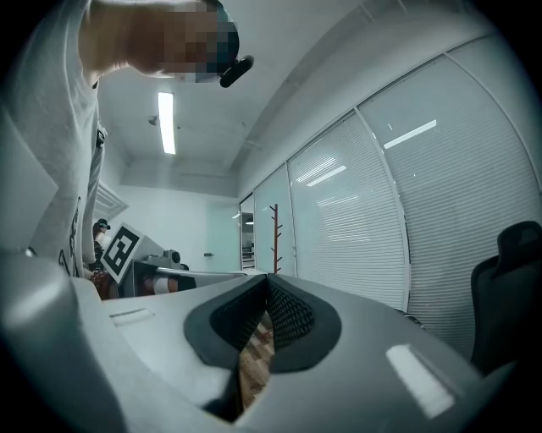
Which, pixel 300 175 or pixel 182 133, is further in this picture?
pixel 182 133

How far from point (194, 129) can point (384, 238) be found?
360.6 centimetres

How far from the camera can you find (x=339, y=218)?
114.3cm

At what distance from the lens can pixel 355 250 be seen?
97.2 cm

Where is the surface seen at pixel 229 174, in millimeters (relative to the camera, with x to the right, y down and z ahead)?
(-1352, -1314, 4015)

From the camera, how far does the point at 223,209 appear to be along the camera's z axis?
3.662 metres

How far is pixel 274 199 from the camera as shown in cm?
215.1

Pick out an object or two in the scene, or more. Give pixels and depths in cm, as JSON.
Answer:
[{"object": "coat stand", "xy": [276, 237], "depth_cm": 163.4}]

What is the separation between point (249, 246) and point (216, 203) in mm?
1612

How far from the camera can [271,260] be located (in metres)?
2.098

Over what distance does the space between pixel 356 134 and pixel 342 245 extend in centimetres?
107.9

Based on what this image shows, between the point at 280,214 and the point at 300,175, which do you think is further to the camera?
the point at 280,214

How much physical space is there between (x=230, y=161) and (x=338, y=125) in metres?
3.070

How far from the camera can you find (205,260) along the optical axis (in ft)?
10.051

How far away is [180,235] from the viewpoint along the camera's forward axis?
291.2cm

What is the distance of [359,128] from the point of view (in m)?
0.951

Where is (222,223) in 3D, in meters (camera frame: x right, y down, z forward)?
(-1.397, 0.269, 3.539)

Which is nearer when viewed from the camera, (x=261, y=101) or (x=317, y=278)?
(x=317, y=278)
